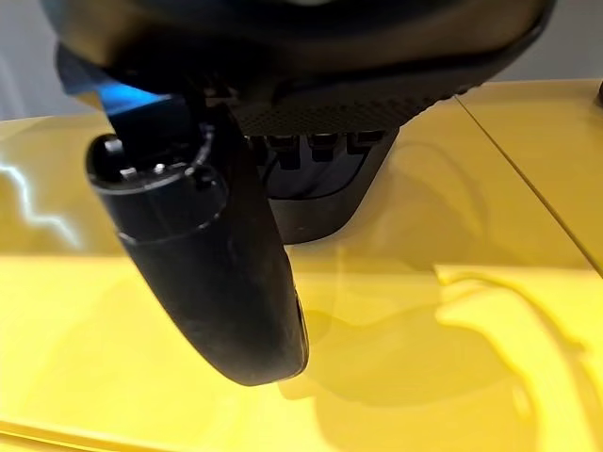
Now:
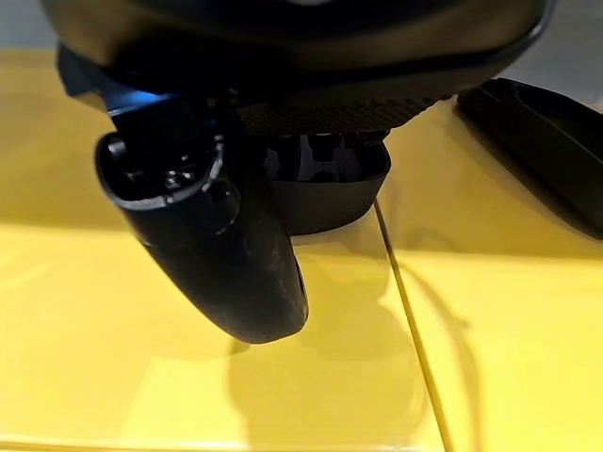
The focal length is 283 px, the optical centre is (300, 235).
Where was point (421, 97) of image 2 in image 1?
on the gripper
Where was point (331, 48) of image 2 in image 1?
on the gripper
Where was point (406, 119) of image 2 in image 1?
on the gripper
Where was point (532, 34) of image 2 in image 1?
on the gripper
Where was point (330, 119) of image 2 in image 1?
on the gripper
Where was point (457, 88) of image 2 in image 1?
on the gripper
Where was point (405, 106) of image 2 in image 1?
on the gripper
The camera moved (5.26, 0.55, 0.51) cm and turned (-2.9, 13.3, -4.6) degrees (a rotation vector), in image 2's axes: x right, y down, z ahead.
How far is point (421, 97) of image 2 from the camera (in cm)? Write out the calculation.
Same point in image 1: it moves with the camera, so can't triangulate
Depth ≈ 5.9 cm
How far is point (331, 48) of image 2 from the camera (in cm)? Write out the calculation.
Same point in image 1: it moves with the camera, so can't triangulate
Depth ≈ 5.2 cm
